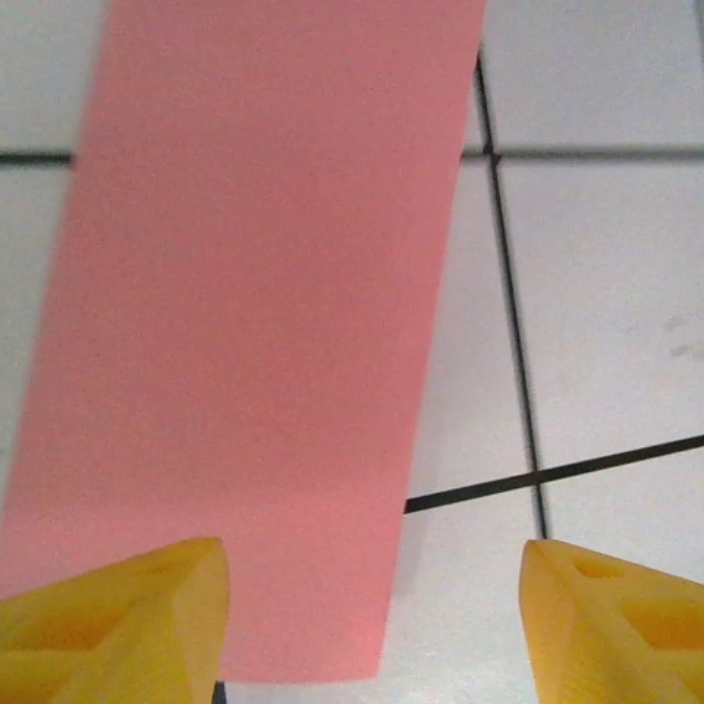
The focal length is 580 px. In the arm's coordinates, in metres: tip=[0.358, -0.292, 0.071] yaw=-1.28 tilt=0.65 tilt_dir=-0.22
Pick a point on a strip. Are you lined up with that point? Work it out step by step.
Strip: at (250, 338)
Where the gripper would land, going straight down: (287, 506)
Offset right in the image ≈ -0.011 m
Offset up in the image ≈ 0.045 m
Image right, in the arm's axes = (cos(yaw), sin(yaw)) = (cos(-1.28), sin(-1.28)) = (0.287, -0.958)
Image up, in the arm's axes = (-sin(yaw), cos(yaw)) = (0.958, 0.287)
Move = offset right × image right + offset up × image up = -0.011 × (0.287, -0.958) + 0.045 × (0.958, 0.287) = (0.040, 0.023) m
New position = tip + move = (0.358, -0.292) + (0.040, 0.023) = (0.398, -0.269) m
Distance to move = √(0.040² + 0.023²) = 0.046 m
Lined up (within 0.02 m)? 0.046 ≥ 0.02, so no
